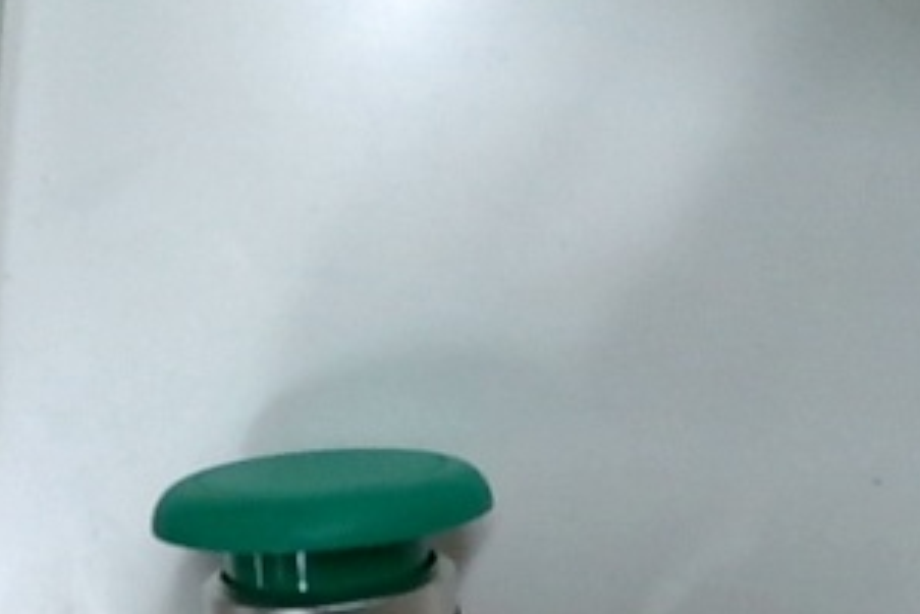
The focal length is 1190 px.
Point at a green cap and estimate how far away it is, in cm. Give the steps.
Pixel: (313, 523)
Edges: (154, 526), (456, 526)
Apparent size = 456 - 154 = 302 px
True size ~ 3.4 cm
Depth = focal length * true size / apparent size = 1190 * 3.4 / 302 = 13.4 cm
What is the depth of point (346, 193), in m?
0.194
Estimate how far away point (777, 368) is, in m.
0.197
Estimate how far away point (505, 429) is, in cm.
19.8
